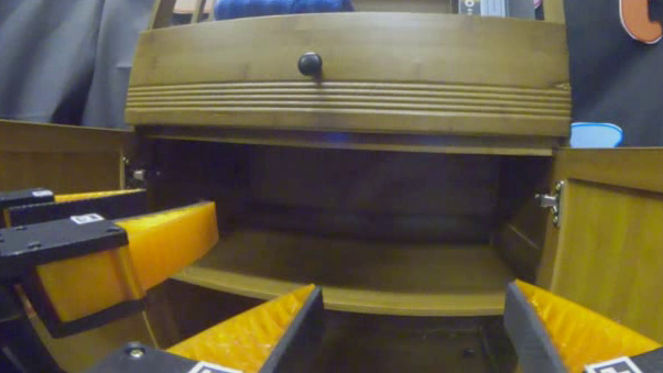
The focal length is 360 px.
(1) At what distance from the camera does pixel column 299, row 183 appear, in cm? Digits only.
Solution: 68.0
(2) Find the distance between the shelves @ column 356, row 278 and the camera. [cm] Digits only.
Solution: 44.1
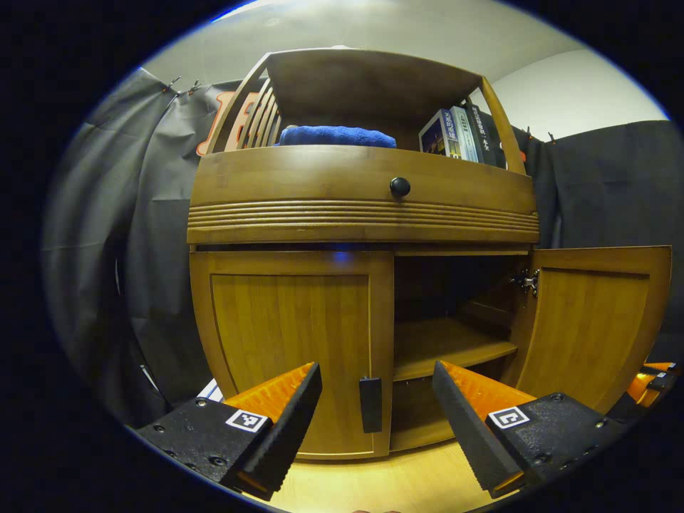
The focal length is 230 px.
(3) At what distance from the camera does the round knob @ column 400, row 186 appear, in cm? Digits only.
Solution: 26.2
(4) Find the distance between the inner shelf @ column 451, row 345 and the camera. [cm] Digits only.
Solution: 37.7
